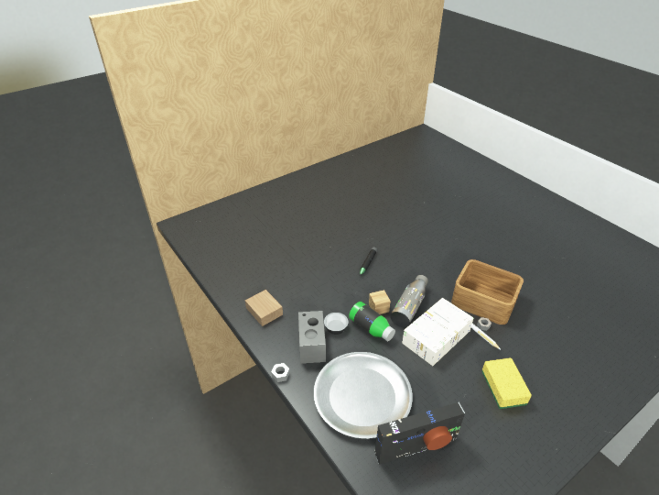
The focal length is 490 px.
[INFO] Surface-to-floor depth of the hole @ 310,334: 0.7 centimeters
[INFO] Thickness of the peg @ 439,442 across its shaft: 4.8 centimeters
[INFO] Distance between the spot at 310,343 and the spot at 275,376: 9.7 centimeters
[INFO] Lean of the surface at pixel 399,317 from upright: 1 deg
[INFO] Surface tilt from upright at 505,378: 90 deg
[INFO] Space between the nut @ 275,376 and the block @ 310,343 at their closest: 3.3 centimeters
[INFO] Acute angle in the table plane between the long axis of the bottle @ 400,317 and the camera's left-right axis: 62 deg
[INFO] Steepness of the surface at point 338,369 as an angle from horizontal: 18 deg
